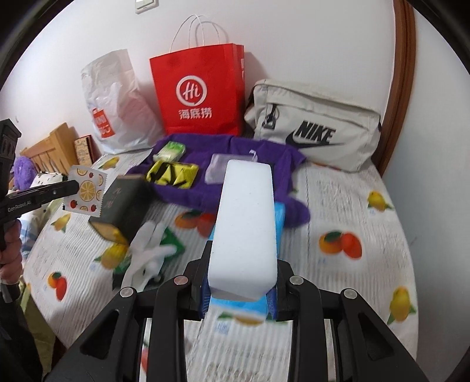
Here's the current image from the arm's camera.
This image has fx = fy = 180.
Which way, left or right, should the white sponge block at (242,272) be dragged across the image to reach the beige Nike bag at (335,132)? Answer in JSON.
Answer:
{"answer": "right"}
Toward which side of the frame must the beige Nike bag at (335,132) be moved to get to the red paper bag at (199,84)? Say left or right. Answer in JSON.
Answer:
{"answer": "left"}
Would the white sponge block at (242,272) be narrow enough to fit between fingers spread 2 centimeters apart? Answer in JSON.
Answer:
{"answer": false}
